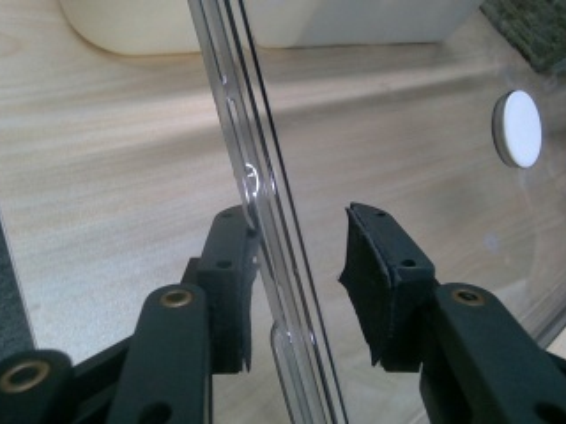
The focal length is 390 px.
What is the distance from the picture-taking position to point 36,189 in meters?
0.127

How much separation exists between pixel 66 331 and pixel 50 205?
4.3 cm

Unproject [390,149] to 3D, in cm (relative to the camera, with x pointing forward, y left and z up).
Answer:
(21.1, -5.8, 3.4)

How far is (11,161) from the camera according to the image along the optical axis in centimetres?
12.9

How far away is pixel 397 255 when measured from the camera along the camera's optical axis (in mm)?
78

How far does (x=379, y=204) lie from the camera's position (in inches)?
7.33

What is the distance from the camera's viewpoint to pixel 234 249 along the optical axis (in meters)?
0.081

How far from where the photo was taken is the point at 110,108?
154 mm

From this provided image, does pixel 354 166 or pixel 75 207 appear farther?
pixel 354 166

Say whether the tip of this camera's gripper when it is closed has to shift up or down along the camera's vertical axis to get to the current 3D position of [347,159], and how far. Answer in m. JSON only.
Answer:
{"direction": "up", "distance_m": 0.033}

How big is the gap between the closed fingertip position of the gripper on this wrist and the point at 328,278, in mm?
44

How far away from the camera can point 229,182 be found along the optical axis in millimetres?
160

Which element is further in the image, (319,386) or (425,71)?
(425,71)

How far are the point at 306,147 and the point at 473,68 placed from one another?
7.78 inches

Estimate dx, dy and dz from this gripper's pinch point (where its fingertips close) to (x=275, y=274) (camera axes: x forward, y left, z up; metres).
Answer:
(-0.026, 0.006, -0.007)

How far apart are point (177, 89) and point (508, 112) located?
0.234 meters

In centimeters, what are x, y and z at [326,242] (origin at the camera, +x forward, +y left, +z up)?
(16.2, -1.8, -1.3)

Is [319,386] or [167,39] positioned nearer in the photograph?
[319,386]

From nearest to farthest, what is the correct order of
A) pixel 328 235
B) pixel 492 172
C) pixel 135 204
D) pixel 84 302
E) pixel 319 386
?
pixel 319 386
pixel 84 302
pixel 135 204
pixel 328 235
pixel 492 172

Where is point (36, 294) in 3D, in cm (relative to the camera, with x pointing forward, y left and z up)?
(11.3, 7.6, -2.5)

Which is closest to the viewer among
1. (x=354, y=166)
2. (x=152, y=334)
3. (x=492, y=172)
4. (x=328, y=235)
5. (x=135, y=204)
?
(x=152, y=334)

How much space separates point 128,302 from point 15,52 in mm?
115

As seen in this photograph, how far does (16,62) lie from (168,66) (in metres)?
0.062

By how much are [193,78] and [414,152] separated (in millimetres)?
126

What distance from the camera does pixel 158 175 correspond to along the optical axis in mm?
148

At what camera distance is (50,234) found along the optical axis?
4.82 inches

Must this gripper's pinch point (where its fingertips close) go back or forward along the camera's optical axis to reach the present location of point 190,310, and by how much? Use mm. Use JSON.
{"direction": "back", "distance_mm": 48}
